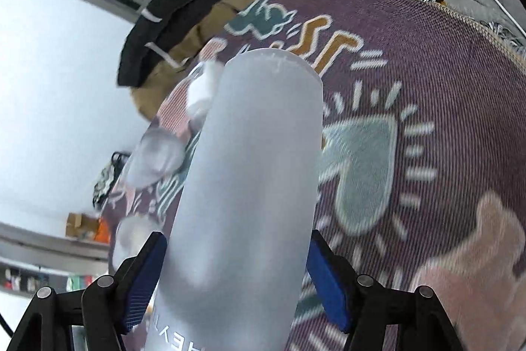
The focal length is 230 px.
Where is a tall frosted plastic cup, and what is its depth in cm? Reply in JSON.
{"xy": [248, 202], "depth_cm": 10.0}
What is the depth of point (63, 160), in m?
1.696
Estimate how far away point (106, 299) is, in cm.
6.2
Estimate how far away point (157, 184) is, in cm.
45.2
